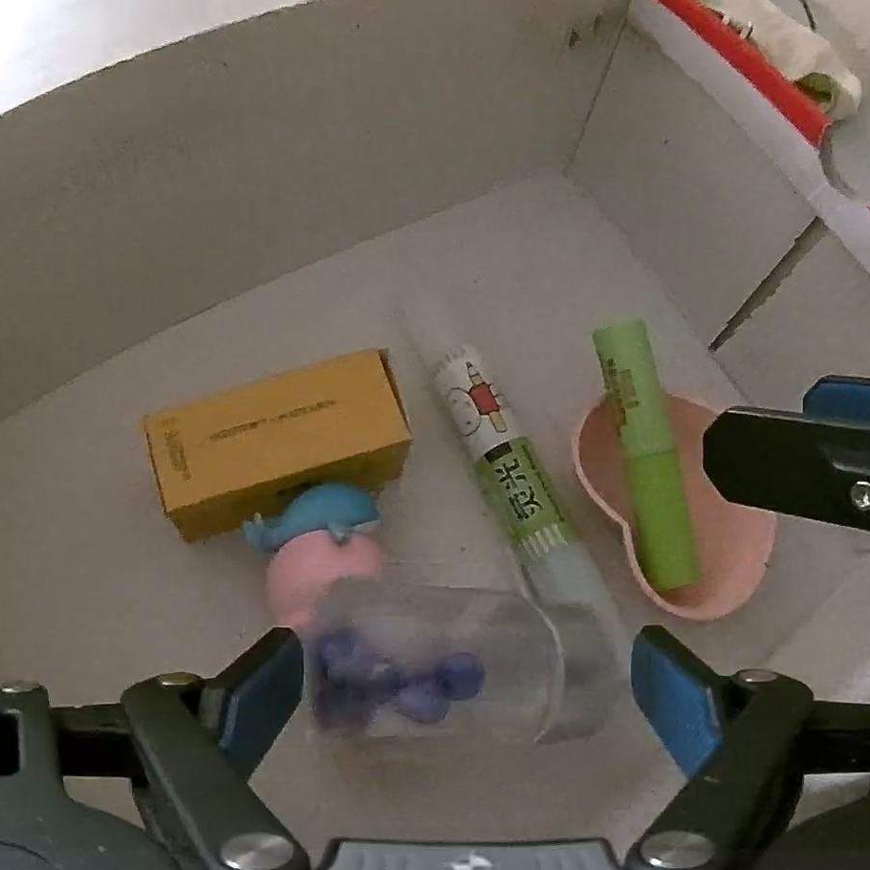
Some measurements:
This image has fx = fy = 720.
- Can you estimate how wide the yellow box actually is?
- 32 millimetres.
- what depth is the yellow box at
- 178 millimetres.
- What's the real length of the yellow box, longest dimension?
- 67 millimetres.
